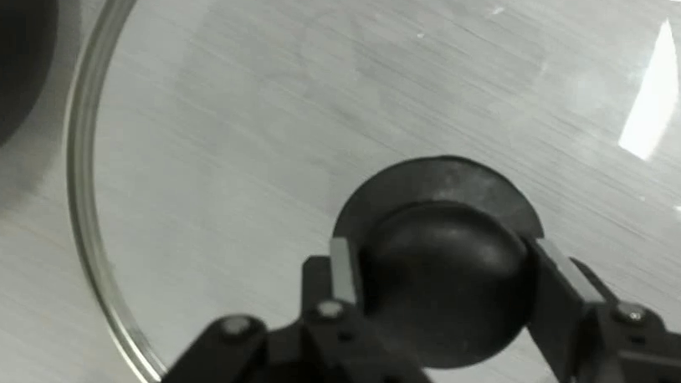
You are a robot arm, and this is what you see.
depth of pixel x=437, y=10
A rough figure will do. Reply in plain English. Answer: That's 0.33 meters.
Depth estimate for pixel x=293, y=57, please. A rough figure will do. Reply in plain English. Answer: 0.34 meters or so.
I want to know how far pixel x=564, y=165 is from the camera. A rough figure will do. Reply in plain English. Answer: Roughly 0.35 meters from the viewpoint.
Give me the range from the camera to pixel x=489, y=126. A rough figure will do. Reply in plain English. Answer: The camera is 0.34 meters from pixel x=489, y=126.
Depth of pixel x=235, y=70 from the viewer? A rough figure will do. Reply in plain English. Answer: Somewhere near 0.35 meters.
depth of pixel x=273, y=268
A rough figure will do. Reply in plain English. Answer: Somewhere near 0.39 meters.
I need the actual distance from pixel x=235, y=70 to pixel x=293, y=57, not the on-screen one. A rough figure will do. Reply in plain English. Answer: Approximately 0.03 meters.
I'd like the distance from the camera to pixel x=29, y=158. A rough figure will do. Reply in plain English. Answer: Roughly 0.38 meters from the viewpoint.
